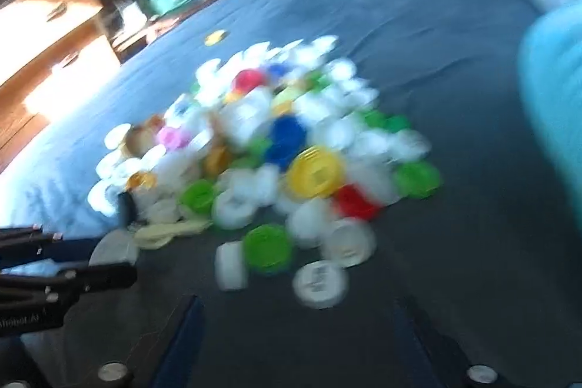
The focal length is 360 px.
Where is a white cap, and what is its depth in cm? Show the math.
Location: (321, 284)
Edge pixels: (294, 291), (347, 278)
Apparent size = sqrt((347 - 294)^2 + (291 - 278)^2) = 55 px
Actual size ≈ 3.4 cm
Depth = focal length * actual size / apparent size = 360 * 3.4 / 55 = 22.3 cm
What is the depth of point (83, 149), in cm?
44.6
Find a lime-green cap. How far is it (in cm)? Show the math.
Location: (269, 247)
Edge pixels: (267, 224), (267, 274)
Apparent size = 274 - 224 = 50 px
Actual size ≈ 3.3 cm
Depth = focal length * actual size / apparent size = 360 * 3.3 / 50 = 23.8 cm
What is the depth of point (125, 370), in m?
0.069
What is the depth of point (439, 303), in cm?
19.7
